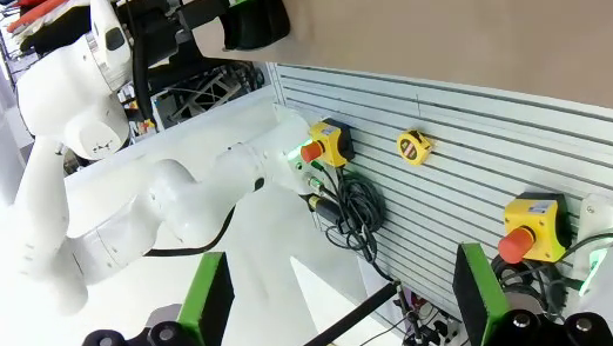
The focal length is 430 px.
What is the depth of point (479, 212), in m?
0.676
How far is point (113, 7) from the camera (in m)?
0.473
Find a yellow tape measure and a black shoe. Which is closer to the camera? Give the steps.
Yellow tape measure: at (415, 147), depth ≈ 71.0 cm
Black shoe: at (256, 24), depth ≈ 59.4 cm
Comparison: 59.4 < 71.0
Answer: black shoe
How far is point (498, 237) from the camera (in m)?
0.658
